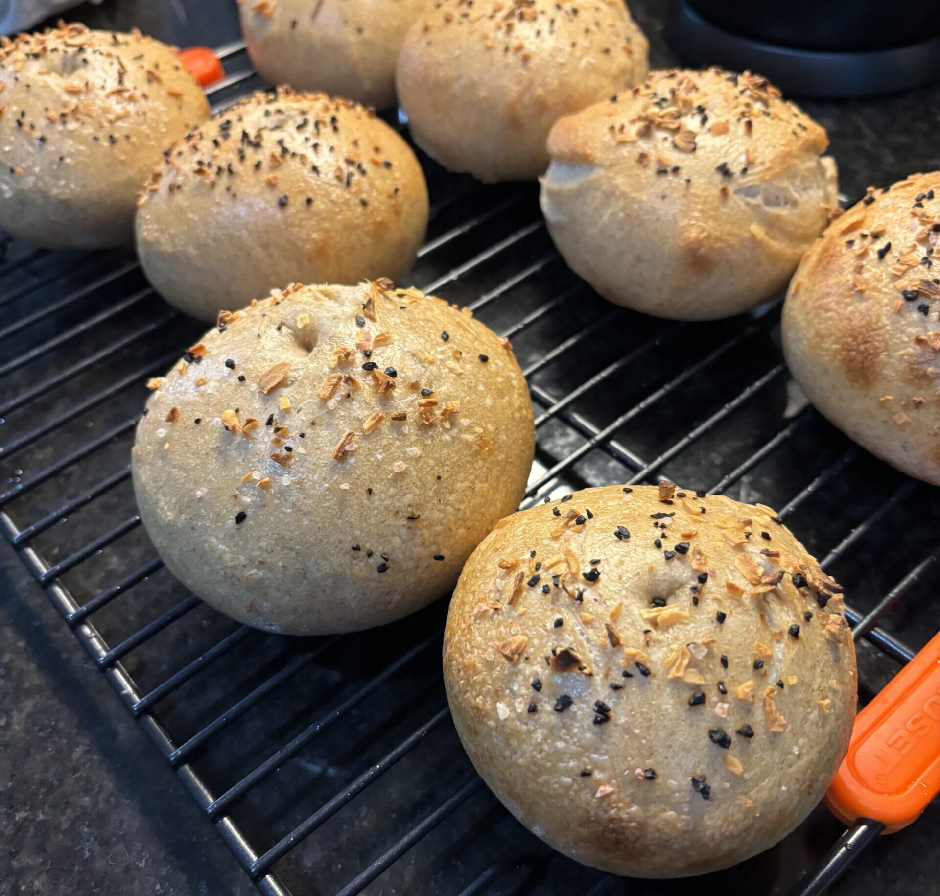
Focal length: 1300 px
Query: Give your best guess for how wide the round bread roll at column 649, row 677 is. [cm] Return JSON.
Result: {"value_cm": 9.2}
